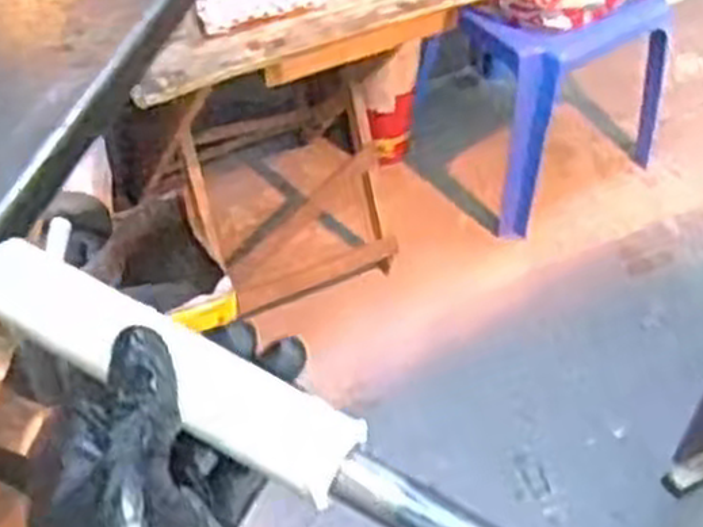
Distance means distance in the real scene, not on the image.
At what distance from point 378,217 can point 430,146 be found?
0.321 meters

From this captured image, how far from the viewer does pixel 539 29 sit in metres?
1.967

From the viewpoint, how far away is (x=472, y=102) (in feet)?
7.621

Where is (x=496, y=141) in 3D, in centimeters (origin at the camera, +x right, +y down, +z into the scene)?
(30.9, -26.1, 230.4)

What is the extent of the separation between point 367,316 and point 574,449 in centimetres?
47.6

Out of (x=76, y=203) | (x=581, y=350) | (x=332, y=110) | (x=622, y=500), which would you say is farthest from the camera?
(x=332, y=110)

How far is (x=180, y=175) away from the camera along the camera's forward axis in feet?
6.094

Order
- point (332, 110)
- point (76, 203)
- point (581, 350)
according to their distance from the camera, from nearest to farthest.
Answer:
1. point (76, 203)
2. point (581, 350)
3. point (332, 110)

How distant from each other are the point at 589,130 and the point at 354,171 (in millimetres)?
553

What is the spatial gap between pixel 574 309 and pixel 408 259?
327 mm

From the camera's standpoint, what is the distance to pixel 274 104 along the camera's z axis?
7.222 feet

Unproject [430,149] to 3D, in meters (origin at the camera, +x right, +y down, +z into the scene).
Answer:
(0.169, -0.247, 2.325)

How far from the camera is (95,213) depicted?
4.857 feet

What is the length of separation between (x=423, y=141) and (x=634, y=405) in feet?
2.478

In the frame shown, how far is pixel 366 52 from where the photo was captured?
1541mm

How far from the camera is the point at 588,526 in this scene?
175.2 centimetres

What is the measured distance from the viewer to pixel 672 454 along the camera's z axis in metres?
1.832

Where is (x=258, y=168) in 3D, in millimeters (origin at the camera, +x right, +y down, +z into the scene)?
(-198, -200, 2237)

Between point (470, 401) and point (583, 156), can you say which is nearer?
point (470, 401)

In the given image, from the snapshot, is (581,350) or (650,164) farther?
(650,164)

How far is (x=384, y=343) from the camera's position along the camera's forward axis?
6.800 feet

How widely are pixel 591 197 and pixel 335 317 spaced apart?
2.055 ft

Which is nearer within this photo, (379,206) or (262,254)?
(379,206)
